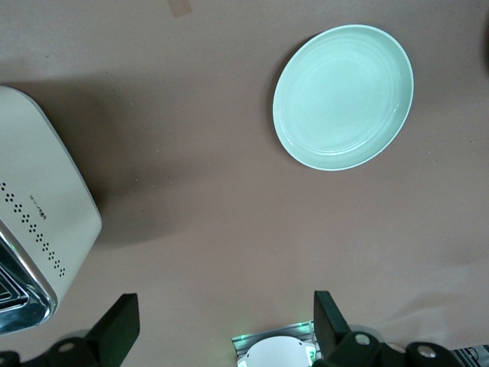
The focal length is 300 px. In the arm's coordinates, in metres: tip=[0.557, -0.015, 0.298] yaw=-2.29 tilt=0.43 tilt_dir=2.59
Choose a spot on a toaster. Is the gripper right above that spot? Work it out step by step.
Toaster: pixel (50, 217)
Spot straight below the gripper: (222, 127)
Error right in the image ≈ -0.204 m
Error up in the image ≈ -0.058 m
Image right, in the arm's axes = (cos(yaw), sin(yaw)) = (cos(-2.29), sin(-2.29)) = (-0.659, -0.752)
Image up, in the arm's axes = (-sin(yaw), cos(yaw)) = (0.752, -0.659)
Move = error right × image right + error up × image up = -0.204 × (-0.659, -0.752) + (-0.058) × (0.752, -0.659) = (0.091, 0.192) m
Goal = tip + move = (0.557, -0.015) + (0.091, 0.192) = (0.648, 0.177) m
Length of the move = √(0.091² + 0.192²) = 0.212 m
Lined up (within 0.02 m)? 0.212 ≥ 0.02, so no
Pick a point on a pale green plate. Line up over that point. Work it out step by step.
Pale green plate: pixel (344, 97)
Spot straight below the gripper: (222, 127)
Error right in the image ≈ 0.175 m
Error up in the image ≈ 0.037 m
Image right, in the arm's axes = (cos(yaw), sin(yaw)) = (cos(-2.29), sin(-2.29)) = (-0.659, -0.752)
Image up, in the arm's axes = (-sin(yaw), cos(yaw)) = (0.752, -0.659)
Move = error right × image right + error up × image up = 0.175 × (-0.659, -0.752) + 0.037 × (0.752, -0.659) = (-0.088, -0.156) m
Goal = tip + move = (0.557, -0.015) + (-0.088, -0.156) = (0.469, -0.171) m
Length of the move = √((-0.088)² + (-0.156)²) = 0.179 m
Lined up to begin with (within 0.02 m)? 0.179 ≥ 0.02, so no
